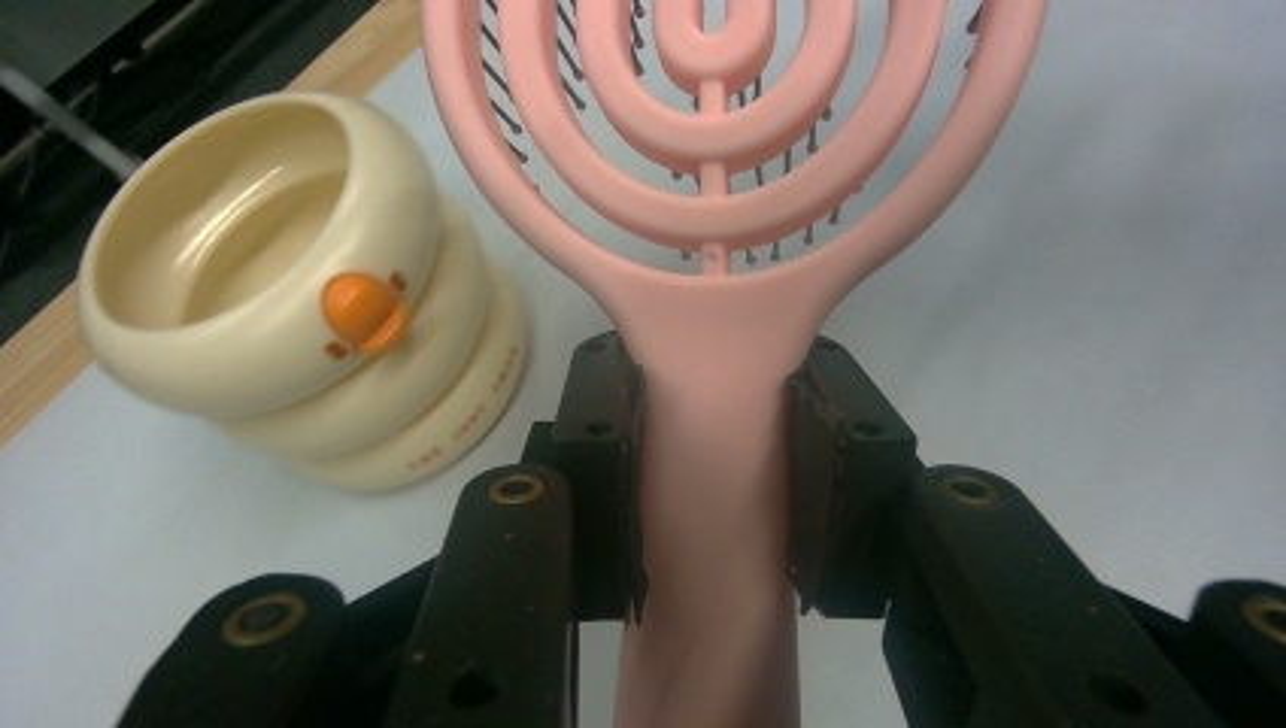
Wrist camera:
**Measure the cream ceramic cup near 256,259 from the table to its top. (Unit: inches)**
~3.9 inches

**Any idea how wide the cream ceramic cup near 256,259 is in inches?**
~3.8 inches

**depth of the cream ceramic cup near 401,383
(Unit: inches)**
~7.4 inches

